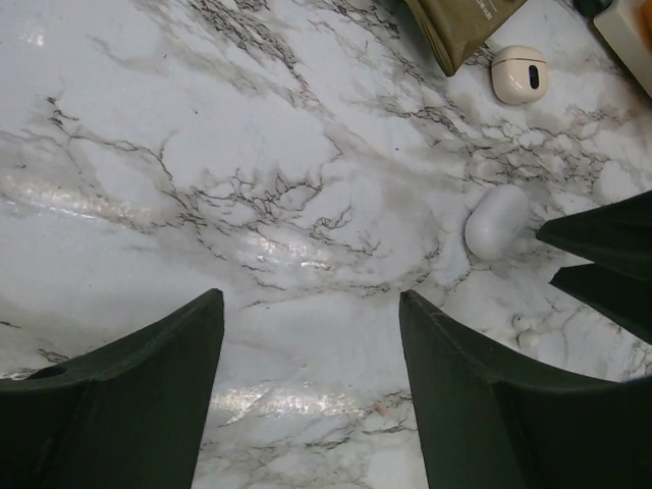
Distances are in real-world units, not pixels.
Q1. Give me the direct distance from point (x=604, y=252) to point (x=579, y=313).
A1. 18.6 centimeters

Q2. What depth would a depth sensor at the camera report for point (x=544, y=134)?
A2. 35.8 centimeters

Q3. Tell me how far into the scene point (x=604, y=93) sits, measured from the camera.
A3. 40.5 centimeters

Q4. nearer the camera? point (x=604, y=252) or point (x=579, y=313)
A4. point (x=604, y=252)

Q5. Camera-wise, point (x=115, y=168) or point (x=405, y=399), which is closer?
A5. point (x=115, y=168)

